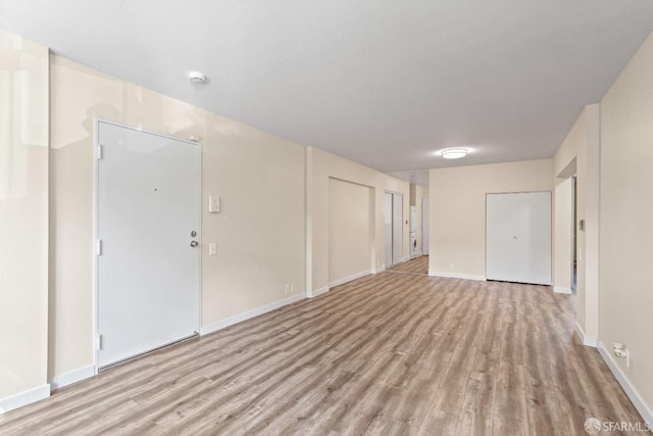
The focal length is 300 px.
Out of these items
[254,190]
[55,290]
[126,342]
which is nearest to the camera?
[55,290]

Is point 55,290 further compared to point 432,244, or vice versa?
point 432,244

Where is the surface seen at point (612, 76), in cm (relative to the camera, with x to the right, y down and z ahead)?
(248, -123, 259)

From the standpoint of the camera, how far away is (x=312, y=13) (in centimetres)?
183

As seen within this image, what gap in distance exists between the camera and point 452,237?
701 centimetres

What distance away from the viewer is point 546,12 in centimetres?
181

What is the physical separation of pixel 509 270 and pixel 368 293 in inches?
131

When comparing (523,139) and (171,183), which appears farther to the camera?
(523,139)

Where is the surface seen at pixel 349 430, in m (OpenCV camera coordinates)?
(0.15, 1.36, 1.92)

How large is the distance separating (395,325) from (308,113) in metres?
2.83

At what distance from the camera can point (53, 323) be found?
2332 mm

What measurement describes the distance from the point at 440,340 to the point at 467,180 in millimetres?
4563

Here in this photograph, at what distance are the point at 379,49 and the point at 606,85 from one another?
2.26 m

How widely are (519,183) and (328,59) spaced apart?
566 centimetres

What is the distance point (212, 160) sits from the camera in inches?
141

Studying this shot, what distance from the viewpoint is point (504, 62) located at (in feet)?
7.80

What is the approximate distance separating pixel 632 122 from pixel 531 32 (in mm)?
1197

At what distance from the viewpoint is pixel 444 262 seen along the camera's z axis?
7.07 metres

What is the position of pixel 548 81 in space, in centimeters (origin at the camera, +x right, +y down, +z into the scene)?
(199, -123, 269)

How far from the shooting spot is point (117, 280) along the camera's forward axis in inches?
107

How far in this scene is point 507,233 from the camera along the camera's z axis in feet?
21.2

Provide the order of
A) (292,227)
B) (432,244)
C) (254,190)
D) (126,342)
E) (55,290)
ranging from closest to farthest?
(55,290) → (126,342) → (254,190) → (292,227) → (432,244)
